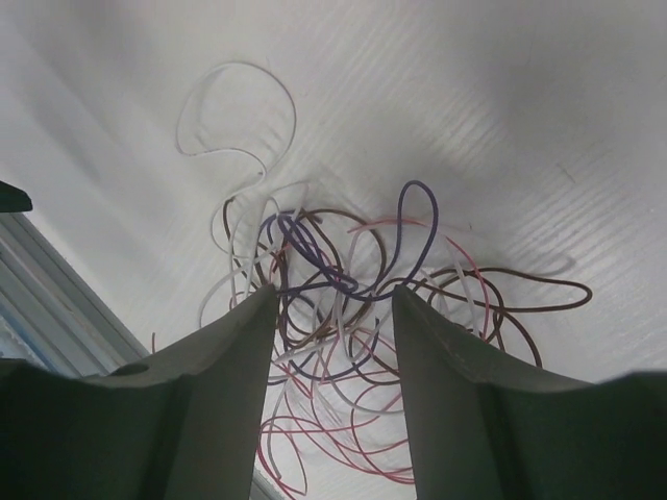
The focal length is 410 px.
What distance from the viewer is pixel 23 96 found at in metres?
0.264

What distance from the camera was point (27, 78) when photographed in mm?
259

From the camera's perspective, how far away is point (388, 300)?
217mm

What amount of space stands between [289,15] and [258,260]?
0.424ft

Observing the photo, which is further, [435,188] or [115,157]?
[115,157]

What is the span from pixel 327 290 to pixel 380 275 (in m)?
0.032

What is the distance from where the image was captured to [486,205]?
0.188m

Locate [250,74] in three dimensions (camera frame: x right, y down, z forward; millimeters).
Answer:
(-44, -92, 208)

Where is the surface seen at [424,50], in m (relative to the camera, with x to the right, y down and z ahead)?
(0.039, -0.089, 0.179)

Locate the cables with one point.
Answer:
(344,276)

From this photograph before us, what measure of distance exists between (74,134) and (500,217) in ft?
0.860

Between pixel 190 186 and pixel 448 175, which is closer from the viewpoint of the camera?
pixel 448 175

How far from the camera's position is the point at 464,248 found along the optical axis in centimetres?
19.6

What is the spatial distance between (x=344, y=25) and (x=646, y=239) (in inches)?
6.46

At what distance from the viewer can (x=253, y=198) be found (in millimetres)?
227

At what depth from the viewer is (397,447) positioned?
24.3cm

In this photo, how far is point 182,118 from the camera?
22.8 centimetres

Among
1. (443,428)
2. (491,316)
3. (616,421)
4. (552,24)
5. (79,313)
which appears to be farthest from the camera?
(79,313)
